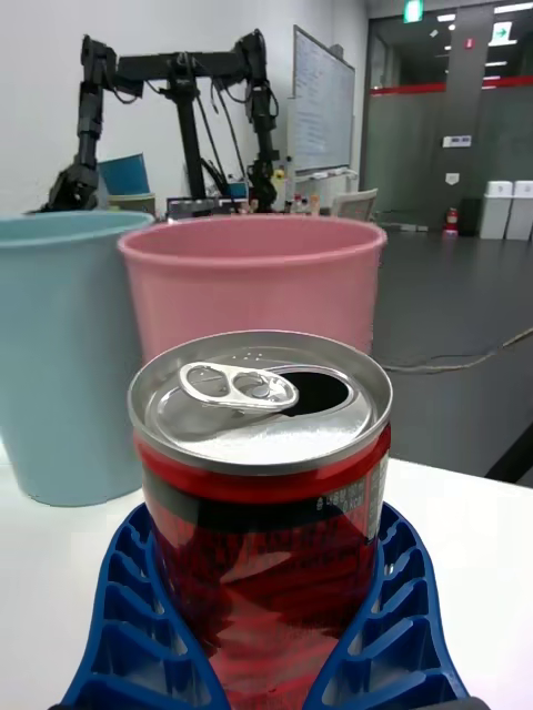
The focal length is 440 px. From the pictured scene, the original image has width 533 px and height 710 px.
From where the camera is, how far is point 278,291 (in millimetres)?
209

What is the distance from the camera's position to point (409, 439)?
187.1cm

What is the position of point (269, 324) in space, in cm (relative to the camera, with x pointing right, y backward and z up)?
(0.3, -21.6, 1.7)

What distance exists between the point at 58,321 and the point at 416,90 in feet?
22.662

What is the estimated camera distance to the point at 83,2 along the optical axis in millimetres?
1662

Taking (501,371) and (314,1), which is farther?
(314,1)

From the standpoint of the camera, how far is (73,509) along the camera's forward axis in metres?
0.362

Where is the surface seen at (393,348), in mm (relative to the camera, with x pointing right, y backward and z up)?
(817, -2716, 59)

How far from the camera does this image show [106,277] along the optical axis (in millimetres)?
304

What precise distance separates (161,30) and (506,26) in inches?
201.80

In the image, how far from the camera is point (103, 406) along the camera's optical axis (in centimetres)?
33.7

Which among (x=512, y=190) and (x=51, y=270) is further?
(x=512, y=190)

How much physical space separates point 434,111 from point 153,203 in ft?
17.957

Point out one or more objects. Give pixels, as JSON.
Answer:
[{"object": "can", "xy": [261, 488]}]

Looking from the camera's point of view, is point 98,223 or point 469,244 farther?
point 469,244

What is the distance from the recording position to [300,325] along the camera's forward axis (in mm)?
221

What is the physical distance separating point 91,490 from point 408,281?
408.3 centimetres

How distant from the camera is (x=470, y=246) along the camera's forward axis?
5.377 metres
